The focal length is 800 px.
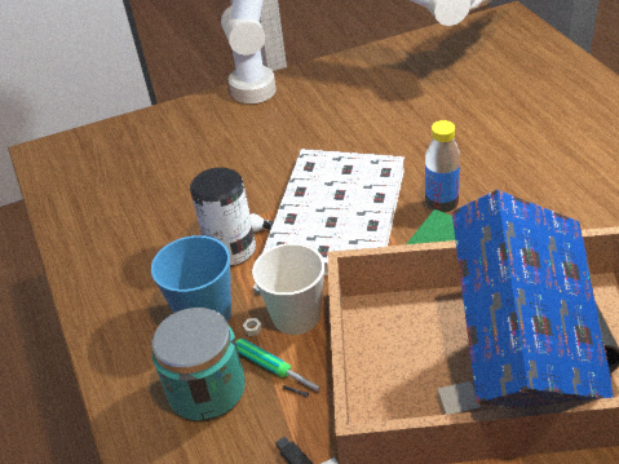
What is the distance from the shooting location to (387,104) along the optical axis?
1.34 meters

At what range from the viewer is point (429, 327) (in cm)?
97.8

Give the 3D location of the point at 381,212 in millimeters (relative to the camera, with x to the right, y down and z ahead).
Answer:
(100, -27, 1108)

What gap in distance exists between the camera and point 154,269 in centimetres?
97.2

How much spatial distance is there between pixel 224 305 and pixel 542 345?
0.40 meters

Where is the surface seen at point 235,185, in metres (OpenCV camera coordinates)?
(-0.091, -0.058, 1.024)

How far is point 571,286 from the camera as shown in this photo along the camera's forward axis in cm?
83.3

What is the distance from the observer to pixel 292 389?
93.3 centimetres

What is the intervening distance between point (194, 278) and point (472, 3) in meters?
0.61

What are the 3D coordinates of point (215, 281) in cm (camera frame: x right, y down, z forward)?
(-10.7, 5.6, 94.5)

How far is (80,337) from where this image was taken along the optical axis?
1.03 meters

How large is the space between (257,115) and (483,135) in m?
0.37

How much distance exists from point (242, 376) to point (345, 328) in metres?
0.14

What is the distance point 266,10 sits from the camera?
2114 mm

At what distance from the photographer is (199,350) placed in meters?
0.87

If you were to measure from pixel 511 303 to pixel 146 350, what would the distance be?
465 mm

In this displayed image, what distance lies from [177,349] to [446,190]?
425 mm

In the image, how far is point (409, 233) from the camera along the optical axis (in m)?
1.11
